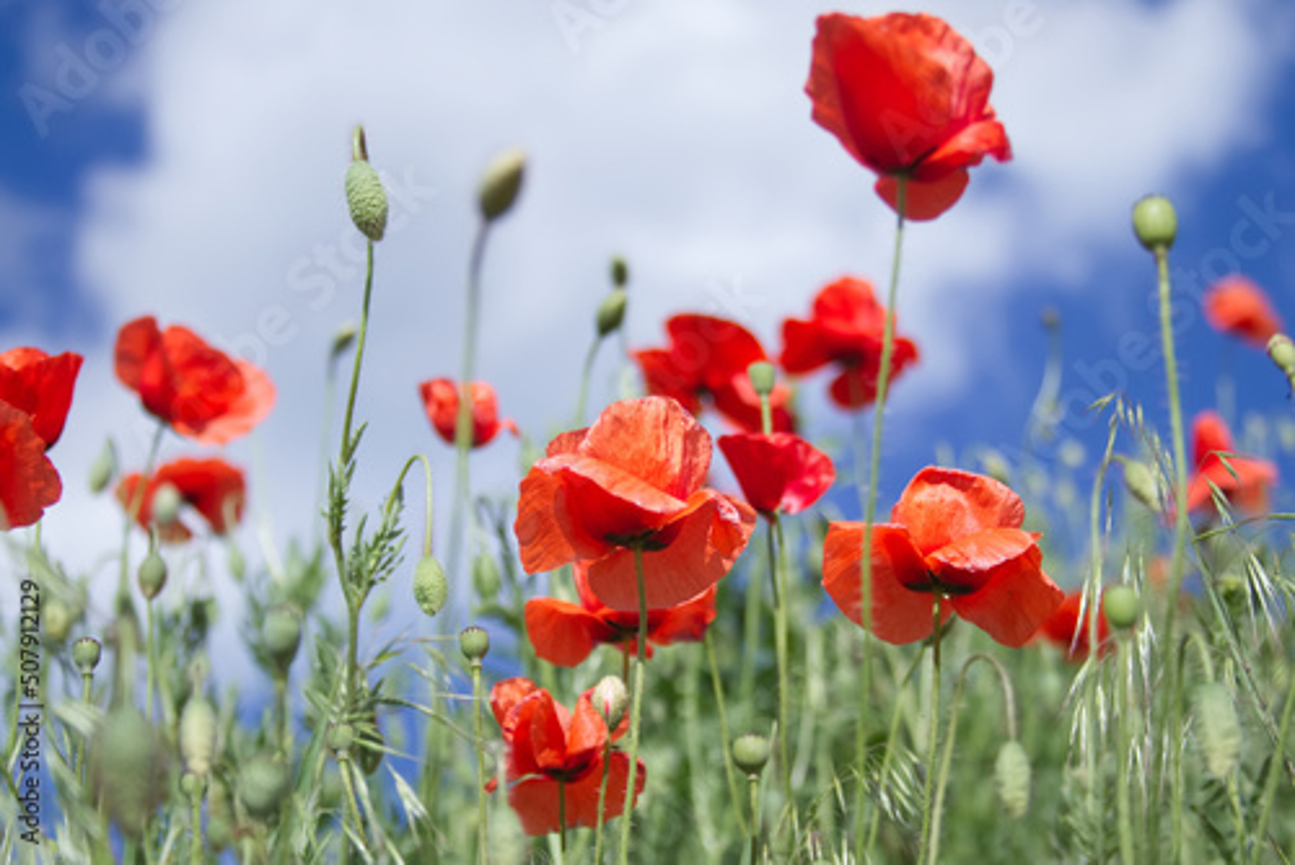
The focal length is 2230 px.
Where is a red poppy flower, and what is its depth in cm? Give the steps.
Location: (633, 506)
Edge pixels: (521, 483), (749, 534)
Apparent size = √((749 - 521)² + (534 - 483)²) = 234 px
Real size ≈ 6.6 cm
Depth = focal length × real size / apparent size = 2230 × 6.6 / 234 = 62.9 cm
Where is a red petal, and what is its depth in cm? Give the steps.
Location: (884, 586)
Edge pixels: (830, 527), (928, 635)
Apparent size = √((928 - 830)² + (635 - 527)²) = 146 px
Real size ≈ 4.3 cm
Depth = focal length × real size / apparent size = 2230 × 4.3 / 146 = 65.7 cm
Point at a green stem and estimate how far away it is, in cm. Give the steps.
Location: (723, 731)
Edge pixels: (708, 630), (744, 832)
Apparent size = √((744 - 708)² + (832 - 630)²) = 205 px
Real size ≈ 6.2 cm
Depth = focal length × real size / apparent size = 2230 × 6.2 / 205 = 67.4 cm
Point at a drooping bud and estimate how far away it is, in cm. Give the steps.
Location: (1013, 778)
Edge pixels: (1008, 739), (1016, 817)
Apparent size = √((1016 - 1008)² + (817 - 739)²) = 78 px
Real size ≈ 2.1 cm
Depth = focal length × real size / apparent size = 2230 × 2.1 / 78 = 60.0 cm
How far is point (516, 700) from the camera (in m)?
0.649
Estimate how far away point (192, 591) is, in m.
0.792
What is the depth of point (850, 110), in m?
0.609
